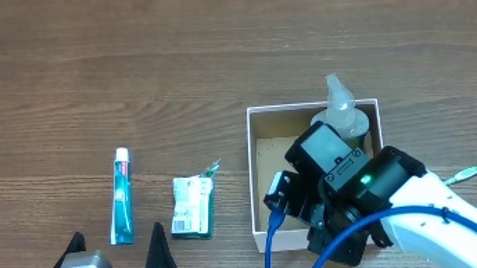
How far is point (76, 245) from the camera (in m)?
0.74
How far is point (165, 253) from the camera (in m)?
0.74
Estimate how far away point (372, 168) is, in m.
0.59
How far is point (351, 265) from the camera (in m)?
0.74
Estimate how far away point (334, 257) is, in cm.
74.2
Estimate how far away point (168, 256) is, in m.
0.74
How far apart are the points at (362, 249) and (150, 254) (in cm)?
24.3
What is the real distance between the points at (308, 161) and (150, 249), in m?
0.21
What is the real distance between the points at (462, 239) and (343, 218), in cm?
12.4
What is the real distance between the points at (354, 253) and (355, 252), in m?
0.002
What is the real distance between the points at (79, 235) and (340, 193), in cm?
34.6
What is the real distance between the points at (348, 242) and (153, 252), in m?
0.22
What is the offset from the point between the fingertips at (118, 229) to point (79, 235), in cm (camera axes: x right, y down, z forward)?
-4.7, 0.7, 0.2
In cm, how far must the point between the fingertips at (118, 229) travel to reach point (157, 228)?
5.5
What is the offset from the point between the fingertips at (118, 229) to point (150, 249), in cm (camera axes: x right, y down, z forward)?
5.0, 1.9, -4.4
